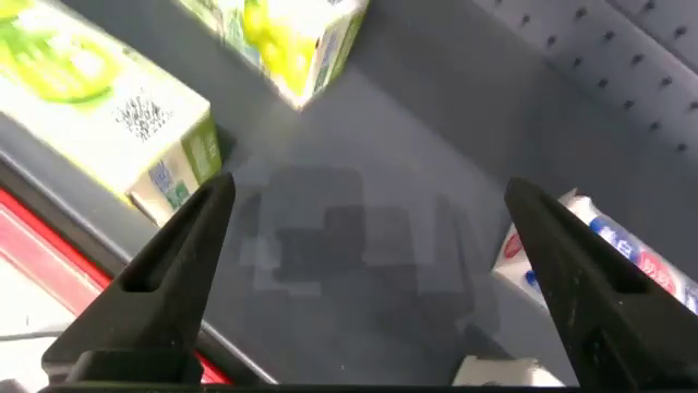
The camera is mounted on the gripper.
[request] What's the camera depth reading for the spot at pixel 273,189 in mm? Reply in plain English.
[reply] The spot at pixel 273,189 is at a depth of 183 millimetres.
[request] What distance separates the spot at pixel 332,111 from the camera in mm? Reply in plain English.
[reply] The range from the camera to the spot at pixel 332,111 is 210 millimetres.
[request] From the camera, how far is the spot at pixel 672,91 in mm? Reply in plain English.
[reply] The distance from the camera to the spot at pixel 672,91 is 243 millimetres.
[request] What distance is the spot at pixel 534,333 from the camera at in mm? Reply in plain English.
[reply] The spot at pixel 534,333 lies at roughly 196 millimetres from the camera.
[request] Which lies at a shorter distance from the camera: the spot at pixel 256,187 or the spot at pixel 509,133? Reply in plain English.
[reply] Of the spot at pixel 256,187 and the spot at pixel 509,133, nearest the camera position is the spot at pixel 256,187.
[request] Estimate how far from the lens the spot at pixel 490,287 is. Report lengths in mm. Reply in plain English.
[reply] The range from the camera to the spot at pixel 490,287 is 199 millimetres.
